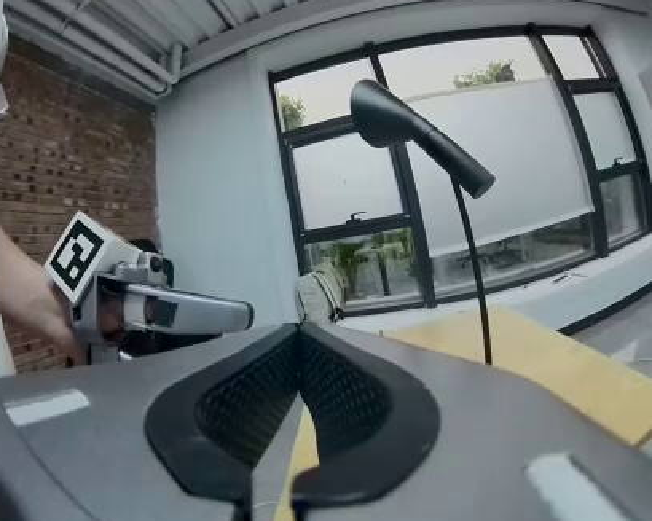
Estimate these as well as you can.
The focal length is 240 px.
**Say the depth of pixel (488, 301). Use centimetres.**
160.3 centimetres

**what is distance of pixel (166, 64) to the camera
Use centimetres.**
136.2 centimetres

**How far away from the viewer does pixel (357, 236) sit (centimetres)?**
186.9 centimetres

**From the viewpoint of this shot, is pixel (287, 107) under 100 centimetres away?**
No

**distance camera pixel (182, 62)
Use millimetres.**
1414 millimetres

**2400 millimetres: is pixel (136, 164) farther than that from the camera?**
No

